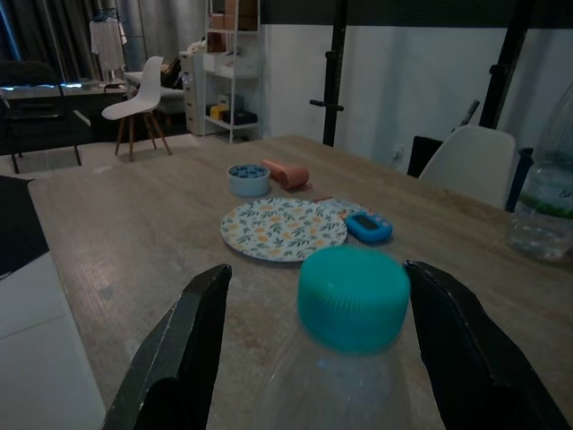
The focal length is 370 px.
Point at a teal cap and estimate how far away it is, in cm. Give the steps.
Location: (352, 296)
Opposite edges: (298, 291), (407, 309)
Span in the image = sqrt((407 - 298)^2 + (309 - 291)^2) = 110 px
Physical span ≈ 2.9 cm
Distance = focal length * physical span / span in the image = 370 * 2.9 / 110 = 9.8 cm
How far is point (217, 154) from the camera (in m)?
0.875
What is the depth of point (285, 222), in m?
0.562
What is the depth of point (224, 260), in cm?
47.4
